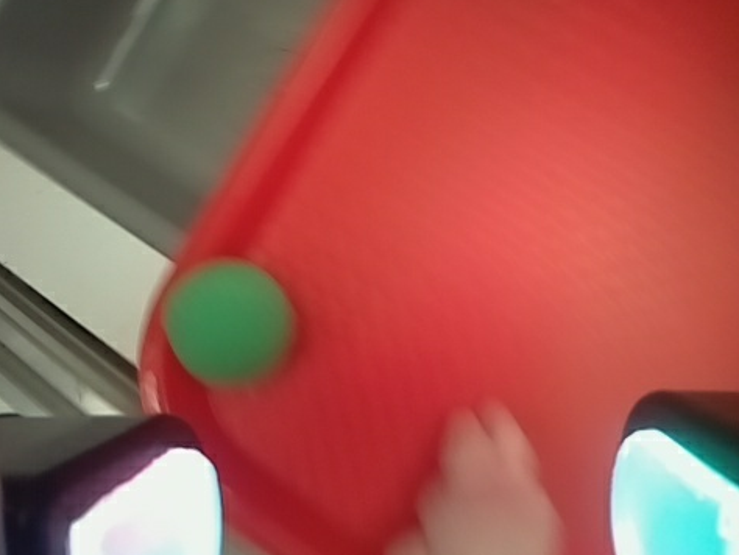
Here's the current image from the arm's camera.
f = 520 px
1. Which is the more distant of the spot at <92, 83> and the spot at <566, 315>?
The spot at <92, 83>.
2. How far is the spot at <150, 11> located from the spot at <279, 456>?
21.7 centimetres.
3. What's the distance from my viewpoint to the spot at <282, 167>?
22.4 centimetres.
4. the depth at the spot at <543, 152>?
21.4 centimetres.
5. Where along the depth axis is the spot at <287, 180>, counting from the camera?
22.7 centimetres.
6. Looking at this photo, what's the depth of the spot at <279, 456>?
22.7 centimetres.
